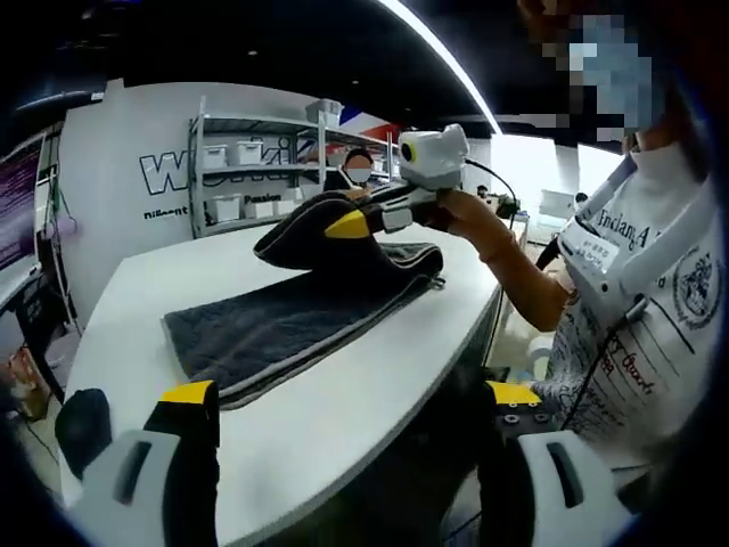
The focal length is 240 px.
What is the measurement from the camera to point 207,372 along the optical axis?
0.159m

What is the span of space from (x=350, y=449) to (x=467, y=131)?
267.65 inches

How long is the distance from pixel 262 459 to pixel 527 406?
0.497ft

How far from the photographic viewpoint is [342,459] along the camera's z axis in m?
0.117

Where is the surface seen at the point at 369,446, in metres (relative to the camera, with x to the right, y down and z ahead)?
(0.007, 0.110, 0.127)

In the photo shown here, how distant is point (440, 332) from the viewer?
256 mm

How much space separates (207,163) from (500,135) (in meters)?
5.929

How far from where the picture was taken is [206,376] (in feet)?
0.506

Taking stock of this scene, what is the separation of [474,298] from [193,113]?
322.2 cm

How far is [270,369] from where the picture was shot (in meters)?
0.179

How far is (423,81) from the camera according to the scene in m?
2.821

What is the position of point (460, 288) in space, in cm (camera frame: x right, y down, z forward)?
(17.0, 2.2, 37.4)

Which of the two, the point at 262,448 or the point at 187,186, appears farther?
the point at 187,186

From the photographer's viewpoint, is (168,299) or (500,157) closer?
(168,299)

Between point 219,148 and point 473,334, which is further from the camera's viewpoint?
point 219,148

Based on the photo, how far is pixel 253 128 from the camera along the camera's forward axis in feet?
7.525

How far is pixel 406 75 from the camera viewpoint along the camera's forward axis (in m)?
2.649
